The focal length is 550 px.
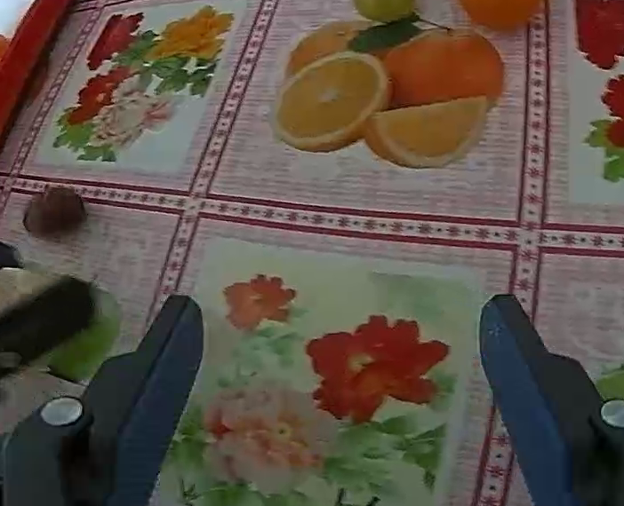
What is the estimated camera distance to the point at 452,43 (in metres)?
0.196

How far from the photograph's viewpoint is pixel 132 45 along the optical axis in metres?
0.257

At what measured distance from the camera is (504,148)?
0.571 ft

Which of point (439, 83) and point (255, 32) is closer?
point (439, 83)

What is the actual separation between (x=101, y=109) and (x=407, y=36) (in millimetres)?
148

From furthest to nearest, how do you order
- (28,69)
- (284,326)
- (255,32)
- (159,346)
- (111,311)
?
(28,69) → (255,32) → (111,311) → (284,326) → (159,346)

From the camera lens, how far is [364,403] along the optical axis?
6.32 inches

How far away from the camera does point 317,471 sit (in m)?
0.156

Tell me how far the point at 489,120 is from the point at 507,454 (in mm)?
112

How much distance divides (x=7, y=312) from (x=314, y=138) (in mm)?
123

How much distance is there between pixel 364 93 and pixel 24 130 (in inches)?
7.40

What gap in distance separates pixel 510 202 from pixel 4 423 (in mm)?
215

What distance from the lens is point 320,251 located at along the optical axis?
0.184 metres

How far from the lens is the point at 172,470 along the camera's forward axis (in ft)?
0.556

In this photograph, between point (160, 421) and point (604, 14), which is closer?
point (160, 421)

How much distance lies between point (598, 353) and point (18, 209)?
0.252 meters

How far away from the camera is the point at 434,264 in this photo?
6.65 inches

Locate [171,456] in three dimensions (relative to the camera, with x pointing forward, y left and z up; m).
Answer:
(0.172, 0.047, -0.070)

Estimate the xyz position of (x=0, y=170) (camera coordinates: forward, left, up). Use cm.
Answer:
(25.9, 16.8, 3.8)

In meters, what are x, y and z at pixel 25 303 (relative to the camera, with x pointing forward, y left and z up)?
(0.147, 0.085, -0.017)

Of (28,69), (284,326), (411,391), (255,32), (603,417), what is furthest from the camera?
(28,69)

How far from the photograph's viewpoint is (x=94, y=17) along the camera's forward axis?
0.928ft
